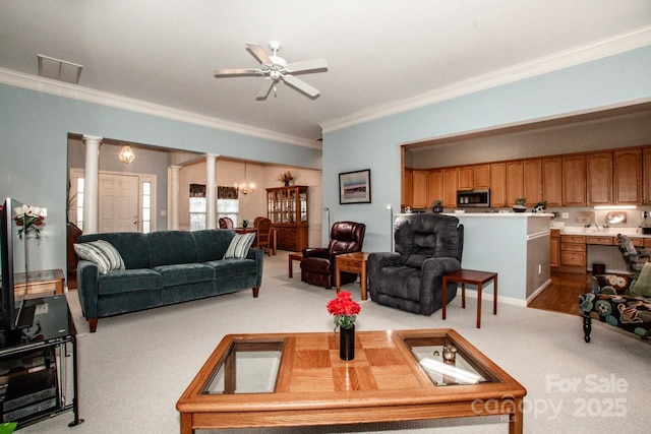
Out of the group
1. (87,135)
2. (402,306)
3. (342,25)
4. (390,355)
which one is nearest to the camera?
(390,355)

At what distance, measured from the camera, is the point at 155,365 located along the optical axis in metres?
2.27

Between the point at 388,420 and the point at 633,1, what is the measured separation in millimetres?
3504

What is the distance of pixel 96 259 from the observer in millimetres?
3107

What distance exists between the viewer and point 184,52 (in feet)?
10.6

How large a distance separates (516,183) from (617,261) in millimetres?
2066

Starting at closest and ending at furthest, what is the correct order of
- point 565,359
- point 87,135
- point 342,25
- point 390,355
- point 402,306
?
1. point 390,355
2. point 565,359
3. point 342,25
4. point 402,306
5. point 87,135

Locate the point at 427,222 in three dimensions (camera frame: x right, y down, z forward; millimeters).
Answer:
(1237, 62, 3773)

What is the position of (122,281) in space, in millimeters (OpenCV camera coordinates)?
(-2001, 632, 3076)

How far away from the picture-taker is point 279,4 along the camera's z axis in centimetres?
249

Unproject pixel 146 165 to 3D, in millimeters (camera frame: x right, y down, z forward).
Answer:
(-4409, -1281, 7703)

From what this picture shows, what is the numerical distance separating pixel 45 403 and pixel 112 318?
6.22 ft

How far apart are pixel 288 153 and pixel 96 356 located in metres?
5.07

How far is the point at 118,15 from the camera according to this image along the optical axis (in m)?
2.63

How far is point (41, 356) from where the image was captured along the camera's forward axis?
185 centimetres

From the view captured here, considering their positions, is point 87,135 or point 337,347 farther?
point 87,135

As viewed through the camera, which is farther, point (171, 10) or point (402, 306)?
point (402, 306)

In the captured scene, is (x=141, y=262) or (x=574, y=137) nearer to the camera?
(x=141, y=262)

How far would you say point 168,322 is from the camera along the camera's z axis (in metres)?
3.15

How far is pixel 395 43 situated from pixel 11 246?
3274 mm

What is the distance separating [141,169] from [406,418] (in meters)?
8.23

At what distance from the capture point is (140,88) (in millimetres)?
4203

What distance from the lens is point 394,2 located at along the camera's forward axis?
97.6 inches
